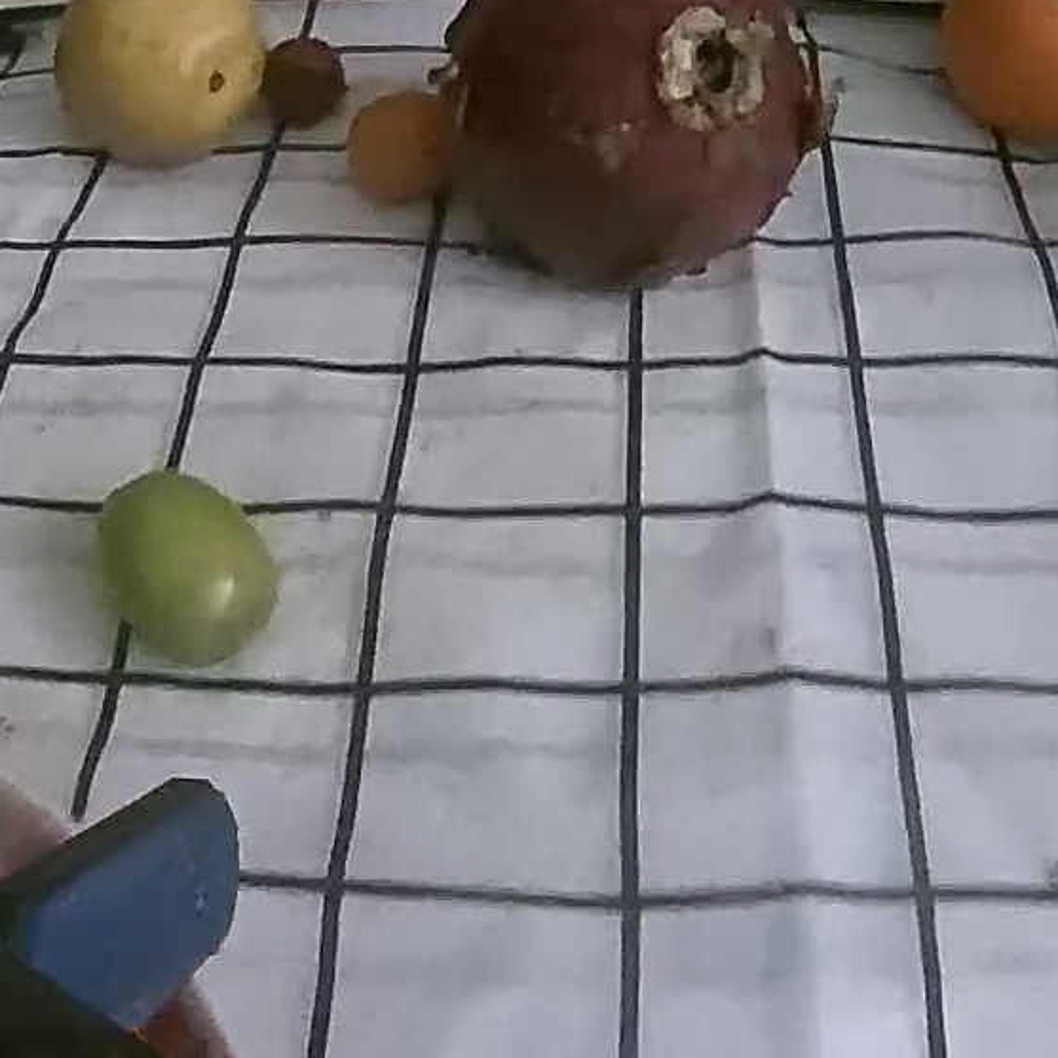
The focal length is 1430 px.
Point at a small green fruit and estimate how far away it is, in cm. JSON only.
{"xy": [185, 566], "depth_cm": 22.5}
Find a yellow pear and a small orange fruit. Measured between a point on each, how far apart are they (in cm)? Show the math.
Yellow pear: at (156, 54), depth ≈ 29.9 cm
Small orange fruit: at (401, 145), depth ≈ 31.4 cm
Gap in the image plane ≈ 6.0 cm
Depth gap = 31.4 − 29.9 = 1.5 cm
Straight-line distance = √(gap in the image plane² + depth gap²) = √(6.0² + 1.5²) = 6.2 cm
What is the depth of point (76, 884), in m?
0.09
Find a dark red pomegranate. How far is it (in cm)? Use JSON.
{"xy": [641, 116], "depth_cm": 26.4}
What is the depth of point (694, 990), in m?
0.20
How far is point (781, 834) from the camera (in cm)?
21.8
